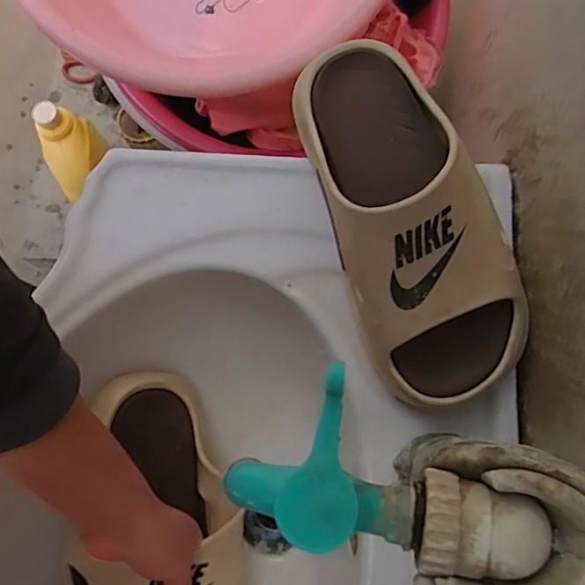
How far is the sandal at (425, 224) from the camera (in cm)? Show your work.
Opposite edges: (351, 41), (469, 399)
Actual size ~ 25.9 cm
Size in pixels = sqrt((469 - 351)**2 + (399 - 41)**2) = 377 px
Focal length ~ 540 px
Depth = focal length * actual size / size in pixels = 540 * 25.9 / 377 = 37.1 cm
